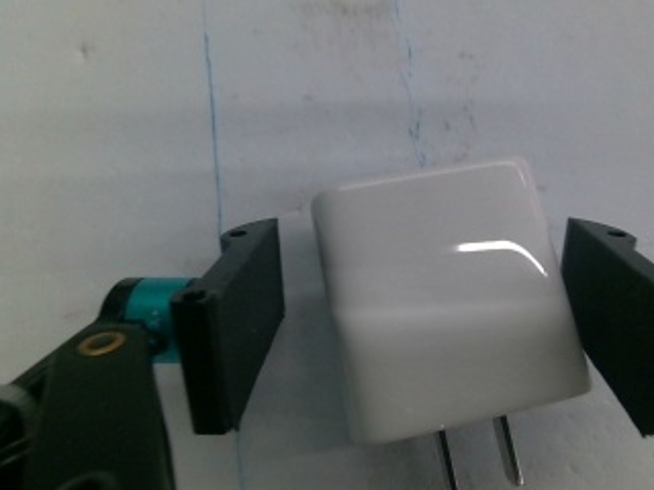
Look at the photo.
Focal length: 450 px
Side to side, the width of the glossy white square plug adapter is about 4.2 cm.
